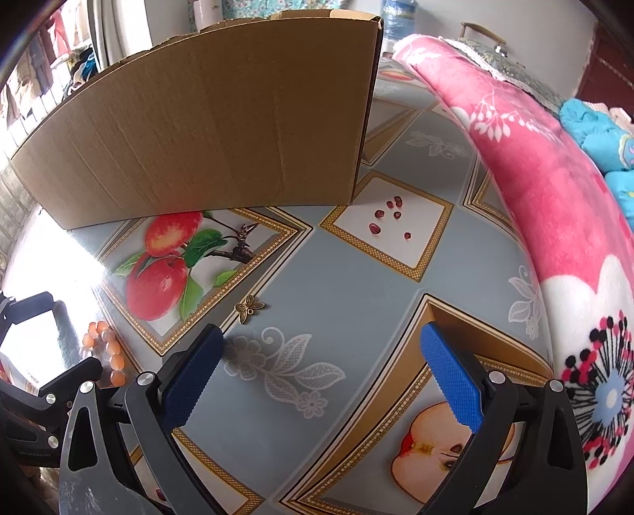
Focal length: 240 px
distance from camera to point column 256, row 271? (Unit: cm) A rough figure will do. Estimated at 13 cm.
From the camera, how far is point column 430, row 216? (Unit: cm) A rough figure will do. Point column 430, row 216 sits about 14 cm away.
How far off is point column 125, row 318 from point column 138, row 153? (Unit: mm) The distance is about 98 mm.
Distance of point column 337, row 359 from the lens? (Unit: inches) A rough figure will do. Looks like 4 in.
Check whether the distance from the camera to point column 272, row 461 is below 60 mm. no
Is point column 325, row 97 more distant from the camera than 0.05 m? yes
